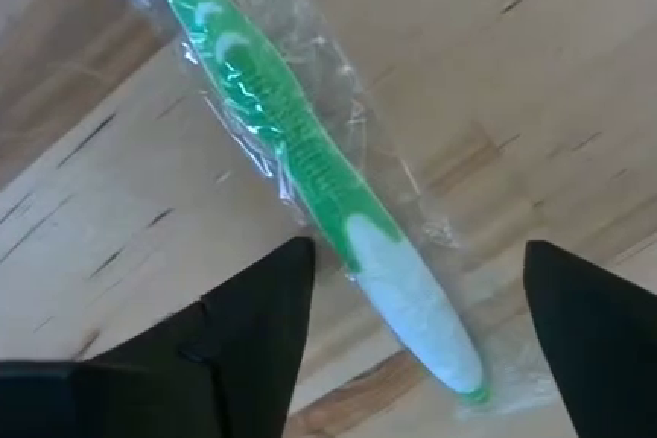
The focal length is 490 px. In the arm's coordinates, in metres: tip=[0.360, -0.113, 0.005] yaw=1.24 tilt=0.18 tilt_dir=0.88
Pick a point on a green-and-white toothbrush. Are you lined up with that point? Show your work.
Green-and-white toothbrush: at (309, 160)
Going straight down, the gripper lands at: (416, 264)
Error right in the image ≈ -0.023 m
Error up in the image ≈ 0.032 m
Image right, in the arm's axes = (cos(yaw), sin(yaw)) = (cos(1.24), sin(1.24)) = (0.325, 0.946)
Image up, in the arm's axes = (-sin(yaw), cos(yaw)) = (-0.946, 0.325)
Move = error right × image right + error up × image up = -0.023 × (0.325, 0.946) + 0.032 × (-0.946, 0.325) = (-0.038, -0.011) m
New position = tip + move = (0.360, -0.113) + (-0.038, -0.011) = (0.322, -0.124) m
Length of the move = √((-0.038)² + (-0.011)²) = 0.040 m
Lined up (within 0.02 m)? 0.040 ≥ 0.02, so no
